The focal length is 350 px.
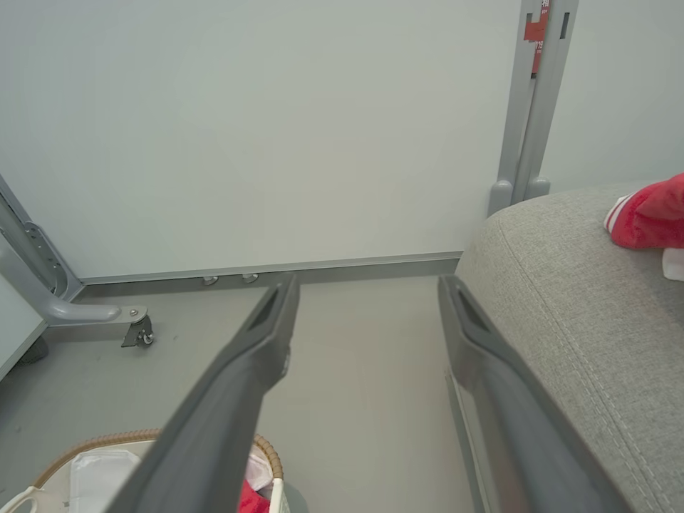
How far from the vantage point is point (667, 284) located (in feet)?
0.787

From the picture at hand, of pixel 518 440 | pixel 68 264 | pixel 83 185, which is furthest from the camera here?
pixel 68 264

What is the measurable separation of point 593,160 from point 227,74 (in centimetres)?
66.0

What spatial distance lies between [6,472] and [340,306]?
0.634 meters

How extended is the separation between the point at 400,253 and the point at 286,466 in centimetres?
45.1

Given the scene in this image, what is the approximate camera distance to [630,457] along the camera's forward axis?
0.184m

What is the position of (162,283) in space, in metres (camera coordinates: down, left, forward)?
(0.070, 0.464, 0.915)

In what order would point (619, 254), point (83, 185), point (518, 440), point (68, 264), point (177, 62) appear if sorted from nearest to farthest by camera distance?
point (518, 440) → point (619, 254) → point (177, 62) → point (83, 185) → point (68, 264)

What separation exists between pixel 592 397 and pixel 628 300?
0.267 ft

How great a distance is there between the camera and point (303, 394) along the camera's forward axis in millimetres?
608

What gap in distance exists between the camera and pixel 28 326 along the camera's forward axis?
2.245 ft

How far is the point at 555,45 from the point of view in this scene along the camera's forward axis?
20.18 inches

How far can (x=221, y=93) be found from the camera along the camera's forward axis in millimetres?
576

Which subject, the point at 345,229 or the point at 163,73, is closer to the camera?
the point at 163,73

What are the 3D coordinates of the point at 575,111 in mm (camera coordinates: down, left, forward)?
(-247, -398, 569)

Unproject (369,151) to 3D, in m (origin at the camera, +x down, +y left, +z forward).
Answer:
(-0.189, -0.050, 0.625)

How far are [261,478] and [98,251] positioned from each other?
646mm

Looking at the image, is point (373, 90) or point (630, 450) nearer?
point (630, 450)

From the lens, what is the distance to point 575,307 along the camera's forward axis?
260 mm

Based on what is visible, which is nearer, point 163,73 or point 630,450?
point 630,450

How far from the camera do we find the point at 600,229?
1.006 ft

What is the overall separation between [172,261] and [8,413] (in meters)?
0.405

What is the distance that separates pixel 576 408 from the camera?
0.220 meters
